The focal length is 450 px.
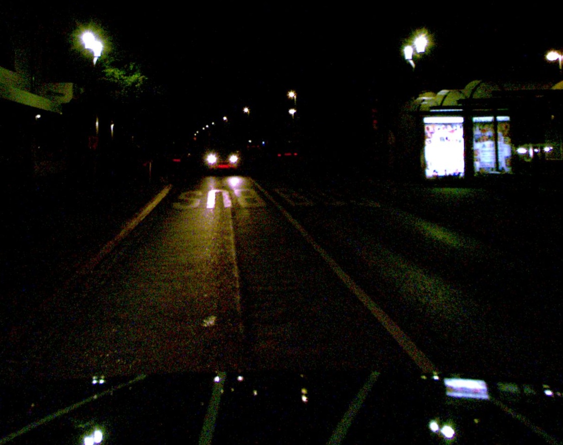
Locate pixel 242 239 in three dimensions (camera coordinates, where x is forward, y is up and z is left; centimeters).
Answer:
(772, -29, 66)

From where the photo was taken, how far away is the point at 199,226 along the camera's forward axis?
902cm

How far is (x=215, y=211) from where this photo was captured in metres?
10.9

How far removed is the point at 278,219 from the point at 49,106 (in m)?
11.4

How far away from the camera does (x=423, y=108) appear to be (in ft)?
46.0

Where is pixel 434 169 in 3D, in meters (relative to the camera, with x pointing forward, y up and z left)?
(14.43, 1.66, -4.62)

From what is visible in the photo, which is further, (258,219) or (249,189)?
(249,189)

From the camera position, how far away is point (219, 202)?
12.2 meters

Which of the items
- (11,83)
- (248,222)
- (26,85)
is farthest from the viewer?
(26,85)

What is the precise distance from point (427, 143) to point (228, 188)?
6472mm

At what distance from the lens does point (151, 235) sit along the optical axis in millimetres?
8219

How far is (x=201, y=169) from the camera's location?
25701 millimetres

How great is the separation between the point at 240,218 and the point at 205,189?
20.1 ft

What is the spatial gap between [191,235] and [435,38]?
42.4m

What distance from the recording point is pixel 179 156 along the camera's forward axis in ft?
97.9

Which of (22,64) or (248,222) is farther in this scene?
(22,64)

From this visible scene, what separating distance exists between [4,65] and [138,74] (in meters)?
4.97

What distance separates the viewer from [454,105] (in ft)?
41.8

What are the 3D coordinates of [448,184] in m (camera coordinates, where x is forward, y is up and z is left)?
(14.49, 1.20, -4.99)

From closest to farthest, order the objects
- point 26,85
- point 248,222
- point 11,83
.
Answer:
point 248,222 < point 11,83 < point 26,85

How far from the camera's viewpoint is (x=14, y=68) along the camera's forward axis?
15148mm

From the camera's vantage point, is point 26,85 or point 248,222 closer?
point 248,222

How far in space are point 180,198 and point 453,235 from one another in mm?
7806
